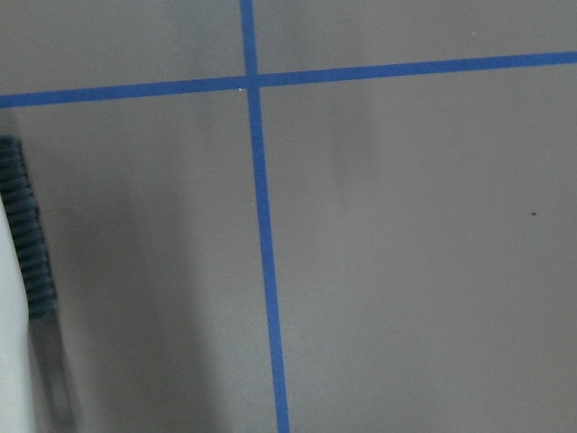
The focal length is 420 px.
Looking through the camera, the spot at (425, 401) is about 356 millimetres away.
A string stretched from the spot at (555, 333) to the spot at (508, 416) would measure 83 millimetres.
As the crow flies, the spot at (425, 401) to the spot at (27, 145) is 389 millimetres.
